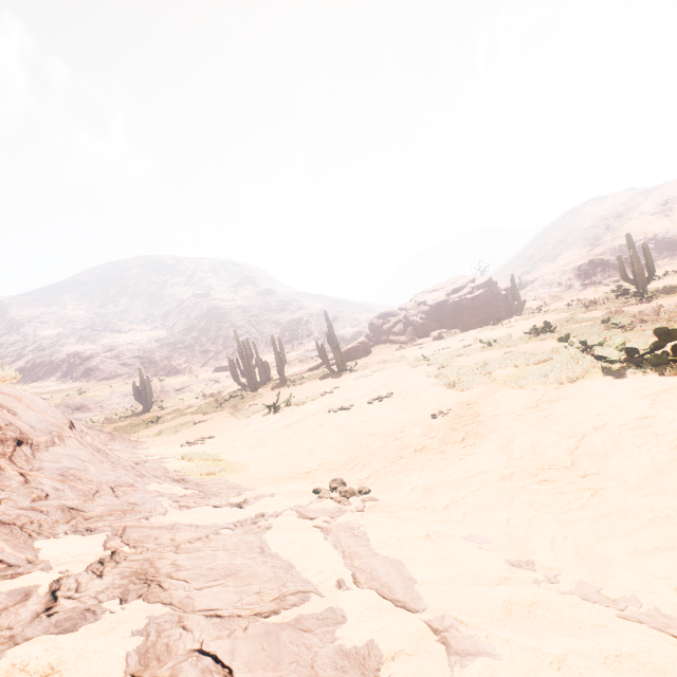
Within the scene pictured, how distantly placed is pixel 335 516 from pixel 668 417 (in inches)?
142

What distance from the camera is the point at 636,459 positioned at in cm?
286

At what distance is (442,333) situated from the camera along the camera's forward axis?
25062mm

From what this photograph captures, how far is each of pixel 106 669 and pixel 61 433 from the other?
99.0 inches

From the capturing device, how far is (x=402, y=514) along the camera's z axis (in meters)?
2.35

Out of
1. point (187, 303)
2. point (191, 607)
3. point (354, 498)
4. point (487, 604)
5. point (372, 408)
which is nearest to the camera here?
point (191, 607)

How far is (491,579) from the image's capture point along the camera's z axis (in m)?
1.51

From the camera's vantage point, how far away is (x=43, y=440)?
91.8 inches

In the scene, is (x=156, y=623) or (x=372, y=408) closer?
(x=156, y=623)

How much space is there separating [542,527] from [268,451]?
510cm

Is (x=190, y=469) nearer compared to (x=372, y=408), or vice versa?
(x=190, y=469)

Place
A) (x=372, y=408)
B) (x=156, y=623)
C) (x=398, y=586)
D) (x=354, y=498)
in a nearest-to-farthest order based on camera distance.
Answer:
(x=156, y=623)
(x=398, y=586)
(x=354, y=498)
(x=372, y=408)

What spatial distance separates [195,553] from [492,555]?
57.7 inches

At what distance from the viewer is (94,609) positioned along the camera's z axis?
3.41ft

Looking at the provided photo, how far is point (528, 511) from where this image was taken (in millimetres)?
2367

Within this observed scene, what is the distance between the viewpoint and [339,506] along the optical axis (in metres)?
2.60

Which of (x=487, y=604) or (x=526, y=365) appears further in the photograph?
(x=526, y=365)

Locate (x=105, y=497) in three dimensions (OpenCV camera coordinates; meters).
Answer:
(-1.42, 0.97, 2.06)

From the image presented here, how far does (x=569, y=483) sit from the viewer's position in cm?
271

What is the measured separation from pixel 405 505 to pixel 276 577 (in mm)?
1559

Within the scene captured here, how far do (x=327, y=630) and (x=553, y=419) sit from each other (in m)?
4.16

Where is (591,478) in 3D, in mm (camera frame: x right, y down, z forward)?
(2051, 1135, 2740)

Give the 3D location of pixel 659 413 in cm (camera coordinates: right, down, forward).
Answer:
(341, 79, 359)
